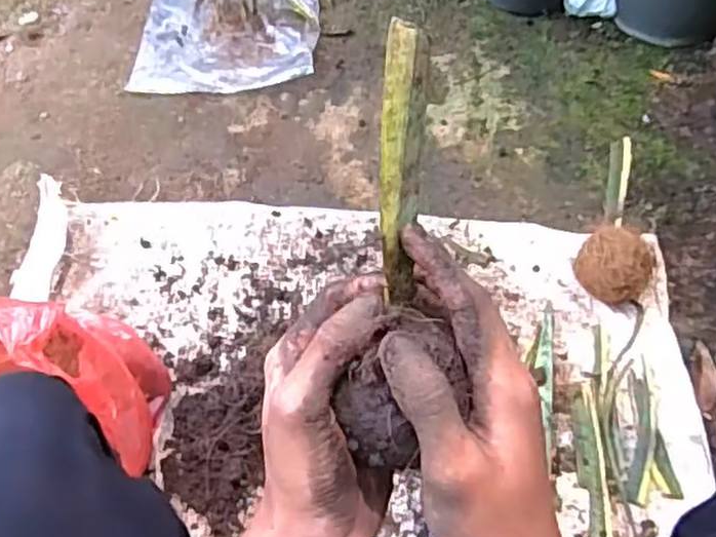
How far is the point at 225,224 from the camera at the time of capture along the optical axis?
106.2 centimetres

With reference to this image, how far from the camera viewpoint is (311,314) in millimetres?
356

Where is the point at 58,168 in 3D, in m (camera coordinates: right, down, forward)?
(-0.486, -0.162, 1.129)

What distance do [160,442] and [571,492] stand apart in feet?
1.594

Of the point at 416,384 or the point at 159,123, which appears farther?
the point at 159,123

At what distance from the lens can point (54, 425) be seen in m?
0.375

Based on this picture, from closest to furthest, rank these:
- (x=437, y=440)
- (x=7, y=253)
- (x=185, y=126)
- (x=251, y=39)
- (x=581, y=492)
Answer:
(x=437, y=440)
(x=581, y=492)
(x=7, y=253)
(x=185, y=126)
(x=251, y=39)

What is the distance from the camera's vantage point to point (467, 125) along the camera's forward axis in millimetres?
1205

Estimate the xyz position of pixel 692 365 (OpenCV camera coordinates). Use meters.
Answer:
(0.421, 0.120, 0.954)

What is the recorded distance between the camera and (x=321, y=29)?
133.7cm

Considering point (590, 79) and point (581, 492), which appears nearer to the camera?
point (581, 492)

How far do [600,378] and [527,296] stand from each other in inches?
5.52

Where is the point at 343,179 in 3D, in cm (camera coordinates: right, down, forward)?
(-2.5, -14.0, 111.2)

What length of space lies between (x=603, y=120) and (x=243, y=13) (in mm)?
684

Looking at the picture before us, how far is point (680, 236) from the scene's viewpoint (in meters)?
1.066

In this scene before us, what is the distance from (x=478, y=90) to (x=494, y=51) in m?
0.115

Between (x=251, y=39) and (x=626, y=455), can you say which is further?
(x=251, y=39)

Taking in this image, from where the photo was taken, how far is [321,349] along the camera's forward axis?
0.307 metres

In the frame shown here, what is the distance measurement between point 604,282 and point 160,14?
94.1 centimetres

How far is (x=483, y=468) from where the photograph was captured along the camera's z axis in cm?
29.2

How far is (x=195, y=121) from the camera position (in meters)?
1.187

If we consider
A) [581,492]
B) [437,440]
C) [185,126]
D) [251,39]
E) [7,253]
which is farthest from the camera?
[251,39]

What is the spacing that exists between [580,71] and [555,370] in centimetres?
60.9
